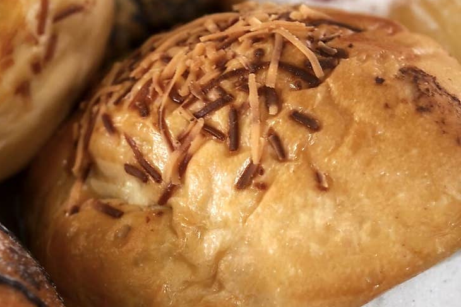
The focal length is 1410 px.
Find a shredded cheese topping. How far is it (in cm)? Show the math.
Location: (212, 96)
Edge pixels: (71, 167), (358, 27)
Size in pixels = √((358 − 71)² + (167 − 27)²) = 319 px
True size ≈ 6.9 cm
Distance from the camera = focal length × true size ÷ size in pixels = 1410 × 6.9 ÷ 319 = 30.5 cm
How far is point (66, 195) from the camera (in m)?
0.328
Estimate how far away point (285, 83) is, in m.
0.303
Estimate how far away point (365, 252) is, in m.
0.293
